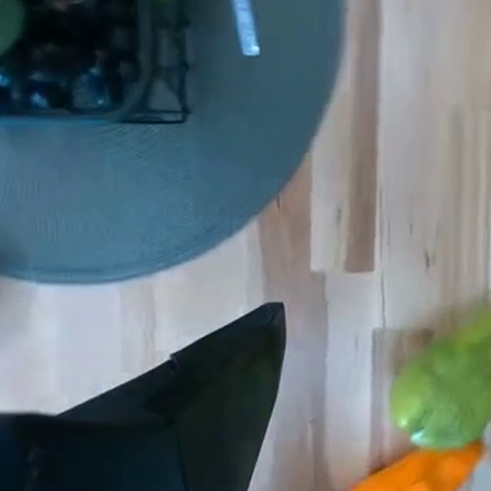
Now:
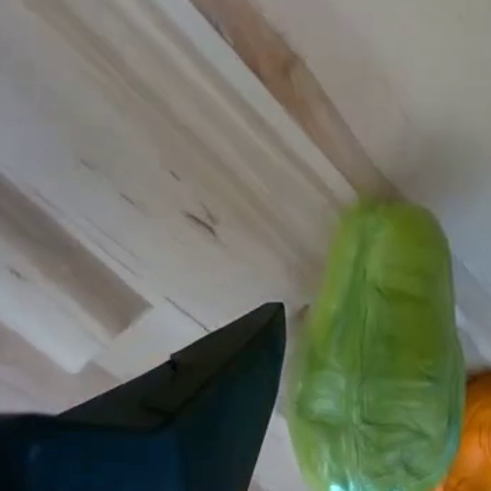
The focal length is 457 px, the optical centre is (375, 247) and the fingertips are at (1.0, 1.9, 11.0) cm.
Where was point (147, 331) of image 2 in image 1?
[359, 281]
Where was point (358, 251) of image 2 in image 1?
out of view
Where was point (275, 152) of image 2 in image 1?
[482, 258]
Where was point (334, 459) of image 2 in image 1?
[427, 404]
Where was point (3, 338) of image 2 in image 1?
[303, 233]
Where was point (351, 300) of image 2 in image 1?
[481, 345]
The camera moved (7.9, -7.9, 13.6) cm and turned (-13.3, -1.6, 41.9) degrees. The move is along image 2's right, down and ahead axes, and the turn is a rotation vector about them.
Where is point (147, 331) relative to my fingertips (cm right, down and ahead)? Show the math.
In image 1: (359, 281)
Lens distortion: small
Corrected for the turn = (359, 281) rotated by (13.3, 1.6, -41.9) degrees = (360, 181)
Parallax in x = 360 - 147 = 213 px
Pixels from centre = 360 - 375 = -15 px
Depth = (focal length * move right - pixels from centre * move ahead) / parallax = (457 * 7.9 - (-15) * 13.6) / 213 = (3610.3 - (-204)) / 213 = 3814.3 / 213 = 17.9 cm
Right of the camera = (x - centre x) * depth / focal length = (147 - 375) * 17.9 / 457 = -8.9 cm
Down from the camera = (y - centre y) * depth / focal length = (331 - 247) * 17.9 / 457 = 3.3 cm
From the fingertips = (right, down, depth) - fingertips = (-8.9, 3.3, 17.9) - (1.0, 1.9, 11.0) = (-9.9, 1.4, 6.9) cm
Between the fingers? no
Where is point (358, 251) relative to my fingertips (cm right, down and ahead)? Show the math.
In image 1: out of view, so can't triangulate
Depth: about 14.0 cm
Right of the camera = (x - centre x) * depth / focal length = (358 - 375) * 14.0 / 457 = -0.5 cm
Down from the camera = (y - centre y) * depth / focal length = (251 - 247) * 14.0 / 457 = 0.1 cm
From the fingertips = (right, down, depth) - fingertips = (-0.5, 0.1, 14.0) - (1.0, 1.9, 11.0) = (-1.5, -1.8, 3.0) cm
Between the fingers? no
